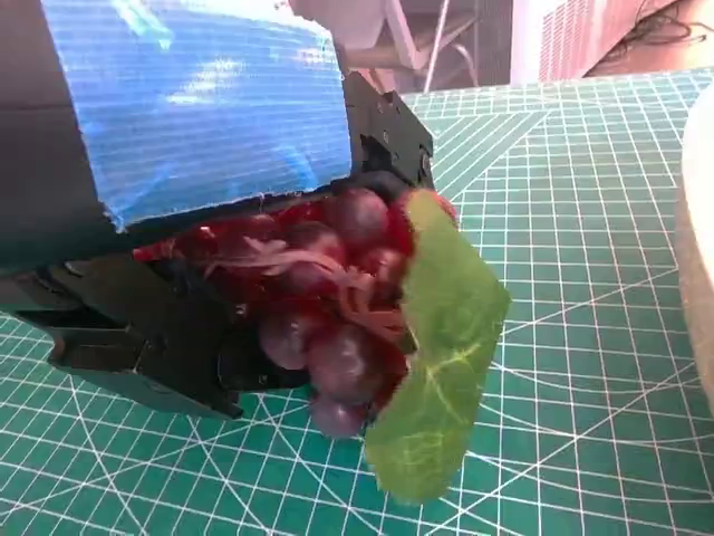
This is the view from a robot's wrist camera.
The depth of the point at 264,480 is 121mm.
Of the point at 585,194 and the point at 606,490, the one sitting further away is the point at 585,194.
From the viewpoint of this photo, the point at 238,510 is 116mm away.
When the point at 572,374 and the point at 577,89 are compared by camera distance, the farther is the point at 577,89.
